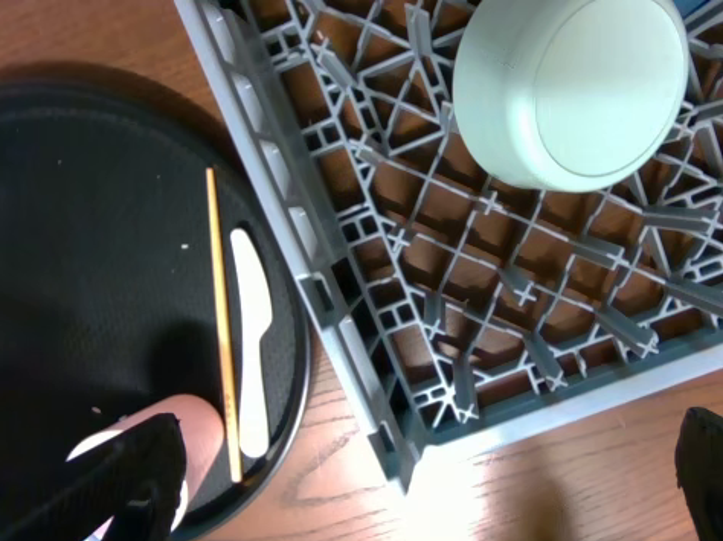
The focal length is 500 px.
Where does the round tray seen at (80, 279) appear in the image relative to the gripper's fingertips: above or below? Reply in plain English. In the image, the round tray seen at (80, 279) is above the gripper's fingertips.
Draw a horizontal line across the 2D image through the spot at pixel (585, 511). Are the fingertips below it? No.
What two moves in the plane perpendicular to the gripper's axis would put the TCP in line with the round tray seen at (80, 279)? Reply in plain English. In the gripper's frame, pointing the fingers straight at the round tray seen at (80, 279) calls for a shift of 260 millimeters to the left and 87 millimeters down.
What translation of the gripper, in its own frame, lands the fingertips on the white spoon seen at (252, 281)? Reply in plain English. Using the gripper's own axes, the move from the fingertips to the white spoon seen at (252, 281) is 127 millimeters to the left, 84 millimeters down and 250 millimeters forward.
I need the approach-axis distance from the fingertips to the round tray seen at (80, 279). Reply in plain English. To be level with the round tray seen at (80, 279), the gripper must still advance 258 millimeters.
